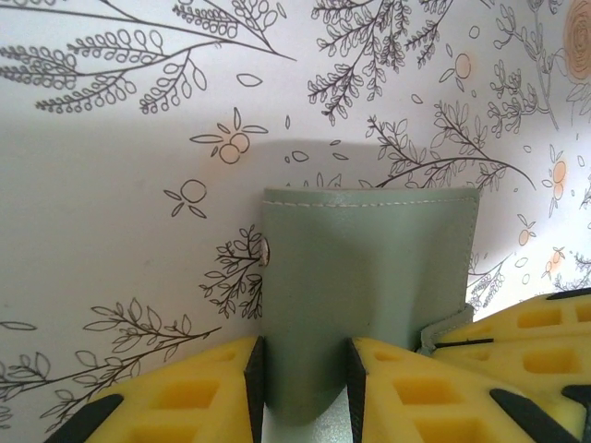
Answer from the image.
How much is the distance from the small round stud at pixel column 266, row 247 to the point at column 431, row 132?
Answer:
~7.6 cm.
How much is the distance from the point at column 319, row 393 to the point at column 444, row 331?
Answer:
~4.4 cm.
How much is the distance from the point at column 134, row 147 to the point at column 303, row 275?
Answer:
~4.7 cm.
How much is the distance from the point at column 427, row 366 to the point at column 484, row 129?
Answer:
~10.9 cm.
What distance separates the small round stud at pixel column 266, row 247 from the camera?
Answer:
~9.1 cm.
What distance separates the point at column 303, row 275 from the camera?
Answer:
~8.5 cm.
